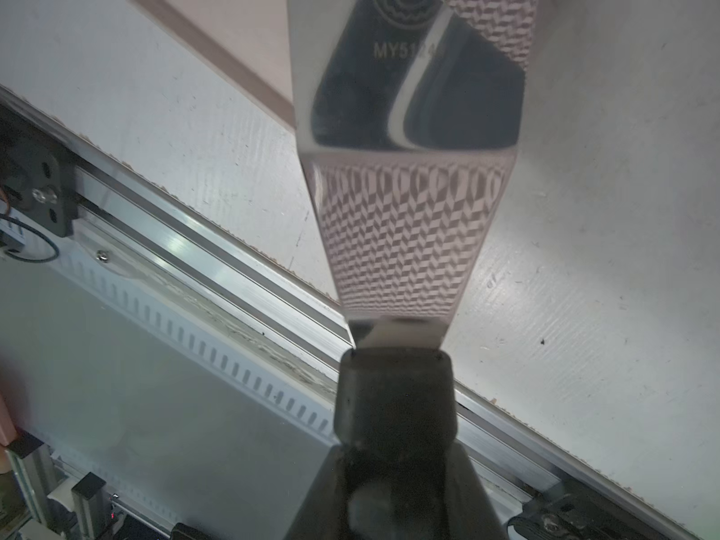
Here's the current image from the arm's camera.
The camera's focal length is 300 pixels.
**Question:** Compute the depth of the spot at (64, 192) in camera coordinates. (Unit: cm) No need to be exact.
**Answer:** 22 cm

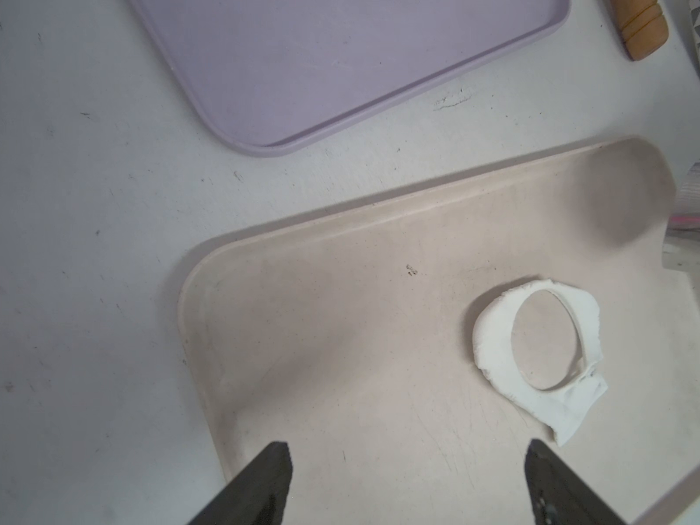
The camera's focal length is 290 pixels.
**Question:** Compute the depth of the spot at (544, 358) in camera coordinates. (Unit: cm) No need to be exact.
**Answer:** 20 cm

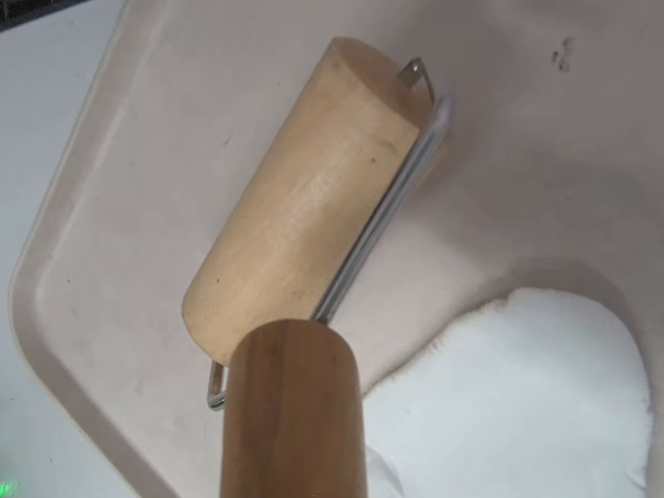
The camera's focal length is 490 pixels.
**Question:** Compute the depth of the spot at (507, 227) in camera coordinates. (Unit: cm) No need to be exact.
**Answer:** 17 cm

